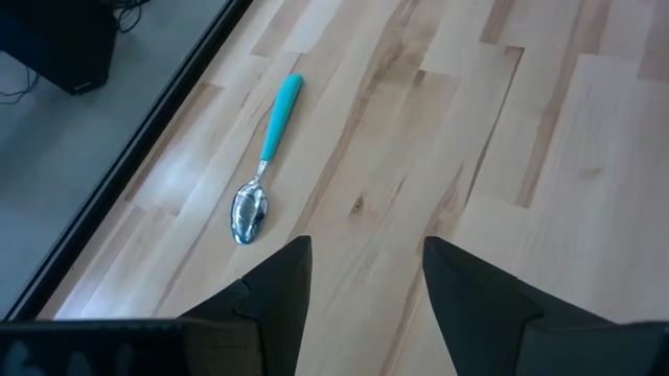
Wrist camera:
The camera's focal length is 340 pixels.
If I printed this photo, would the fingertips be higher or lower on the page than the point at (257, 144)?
The fingertips are lower in the photo.
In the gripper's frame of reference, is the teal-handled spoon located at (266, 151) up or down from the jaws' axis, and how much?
The TCP, moving up or down in the gripper's own frame to center on the teal-handled spoon located at (266, 151), needs to go 24 millimeters down.
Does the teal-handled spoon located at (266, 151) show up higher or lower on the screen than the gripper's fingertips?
In the photo, the teal-handled spoon located at (266, 151) appears higher than the gripper's fingertips.
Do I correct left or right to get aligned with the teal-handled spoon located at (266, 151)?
The lateral correction needed for the teal-handled spoon located at (266, 151) is to the left.
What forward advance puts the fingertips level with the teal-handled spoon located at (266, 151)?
The along-axis distance from the fingertips to the teal-handled spoon located at (266, 151) works out to 238 millimeters.
